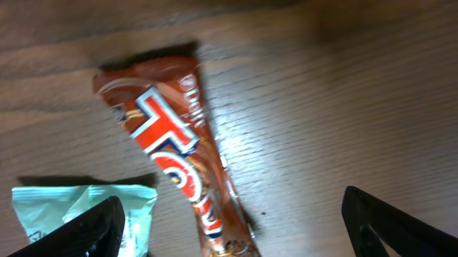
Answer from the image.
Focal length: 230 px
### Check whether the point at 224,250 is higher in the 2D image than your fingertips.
no

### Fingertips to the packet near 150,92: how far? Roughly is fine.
6 centimetres

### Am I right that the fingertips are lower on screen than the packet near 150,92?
yes

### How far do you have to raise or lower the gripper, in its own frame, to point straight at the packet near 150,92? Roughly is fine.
4 centimetres up

